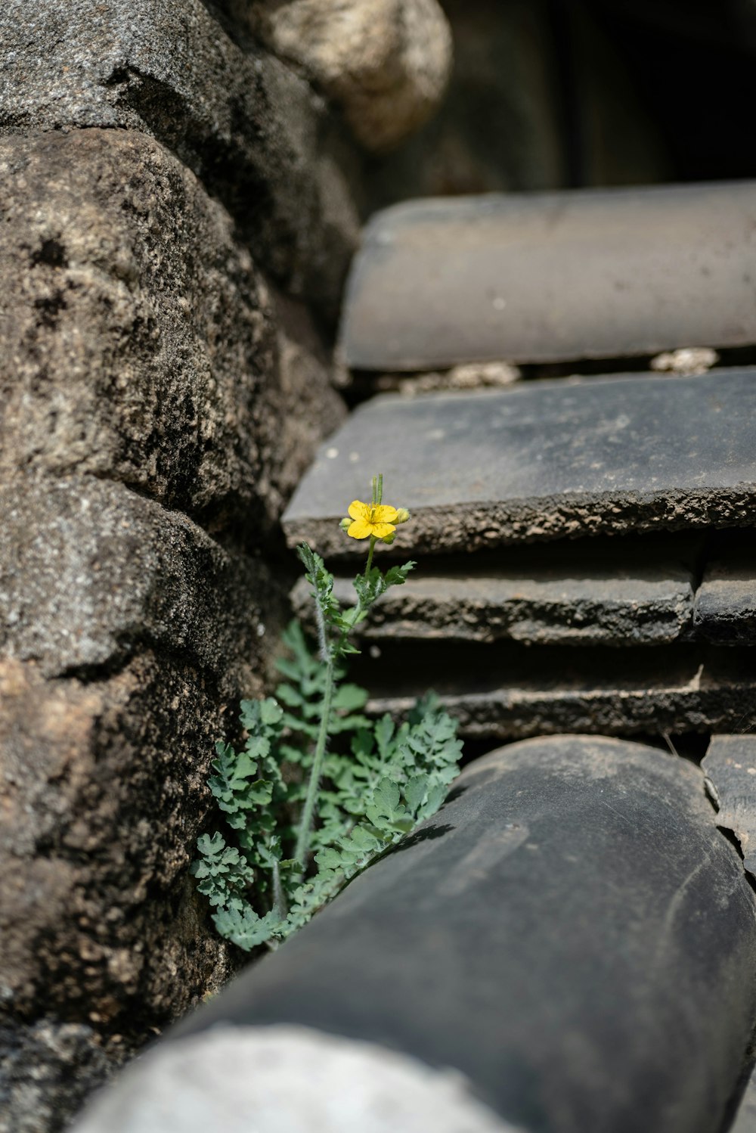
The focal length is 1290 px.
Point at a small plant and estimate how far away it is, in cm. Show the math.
Location: (320, 765)
Endpoints: (256, 945), (405, 510)
Size in the image = sqrt((405 - 256)**2 + (945 - 510)**2) = 460 px
Real size ~ 18.5 cm
Depth = focal length * real size / size in the image = 1290 * 18.5 / 460 = 51.9 cm
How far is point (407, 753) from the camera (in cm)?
53.1
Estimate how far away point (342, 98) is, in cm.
70.2
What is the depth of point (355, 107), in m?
0.714
